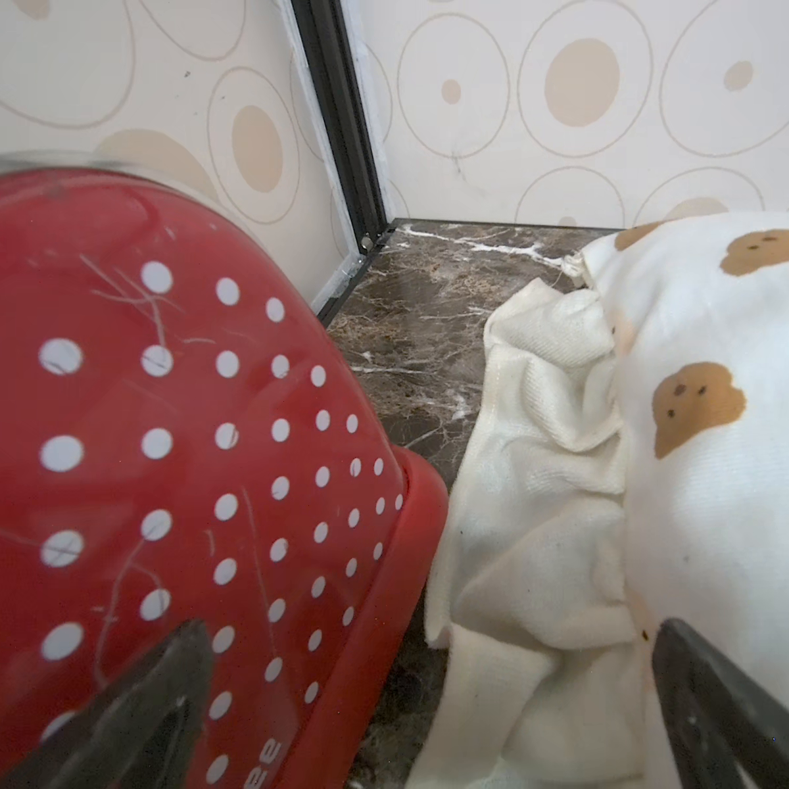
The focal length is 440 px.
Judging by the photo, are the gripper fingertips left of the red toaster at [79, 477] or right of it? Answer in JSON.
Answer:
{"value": "right"}
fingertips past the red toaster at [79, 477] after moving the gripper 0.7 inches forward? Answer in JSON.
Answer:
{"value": true}
